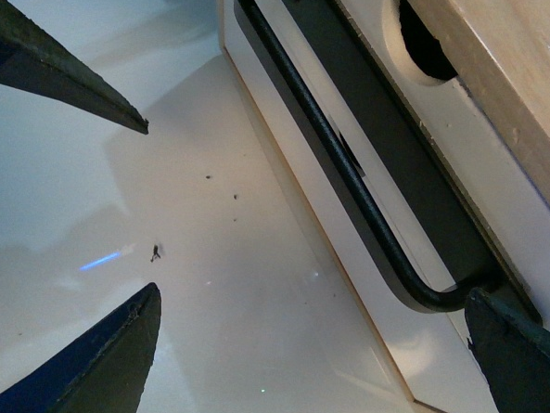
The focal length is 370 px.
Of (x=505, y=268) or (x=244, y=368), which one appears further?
(x=244, y=368)

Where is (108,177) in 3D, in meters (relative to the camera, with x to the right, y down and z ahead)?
(-0.134, -0.023, 0.299)

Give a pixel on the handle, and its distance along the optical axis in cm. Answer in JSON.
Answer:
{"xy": [356, 194], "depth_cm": 13.4}

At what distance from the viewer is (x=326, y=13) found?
0.154 m

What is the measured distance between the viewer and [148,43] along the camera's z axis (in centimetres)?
34.0

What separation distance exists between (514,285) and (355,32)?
11.1 centimetres

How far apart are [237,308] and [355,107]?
18.1 cm

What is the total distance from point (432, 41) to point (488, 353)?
0.329 ft

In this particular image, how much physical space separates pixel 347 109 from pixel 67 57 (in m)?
0.115

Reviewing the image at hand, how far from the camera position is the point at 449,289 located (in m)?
0.133

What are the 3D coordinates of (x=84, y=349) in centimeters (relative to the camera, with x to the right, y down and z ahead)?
(-3.8, 2.9, 7.4)

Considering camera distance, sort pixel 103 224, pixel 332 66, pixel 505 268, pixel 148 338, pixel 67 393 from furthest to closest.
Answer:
pixel 103 224 → pixel 332 66 → pixel 505 268 → pixel 148 338 → pixel 67 393

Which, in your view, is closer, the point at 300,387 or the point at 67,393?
the point at 67,393

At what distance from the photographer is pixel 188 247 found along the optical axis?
290 mm

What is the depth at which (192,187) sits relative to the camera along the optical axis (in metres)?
0.304

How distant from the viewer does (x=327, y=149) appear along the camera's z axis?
0.457 feet

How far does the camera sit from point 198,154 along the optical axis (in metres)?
0.313

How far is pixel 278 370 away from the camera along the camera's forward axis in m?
0.271
